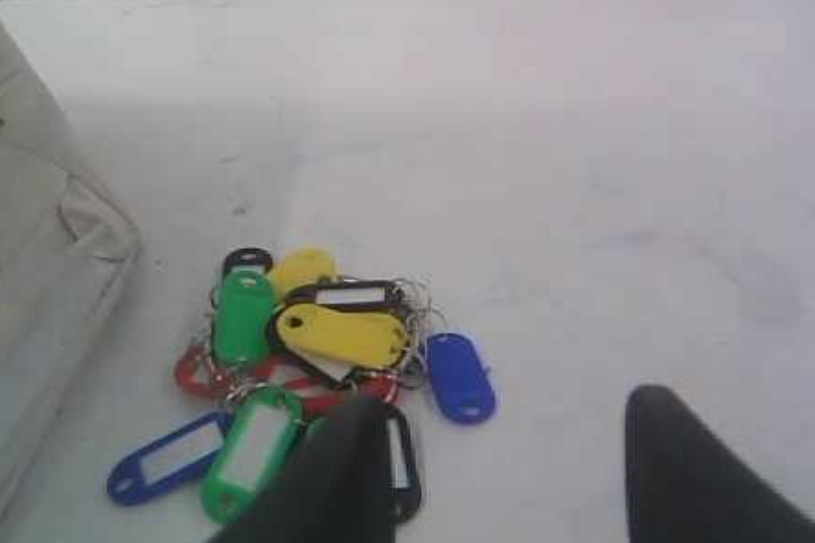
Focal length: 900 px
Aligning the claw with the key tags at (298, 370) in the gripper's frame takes 7.1 centimetres to the left and 10.0 centimetres down.
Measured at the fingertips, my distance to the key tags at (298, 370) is 23.7 centimetres.
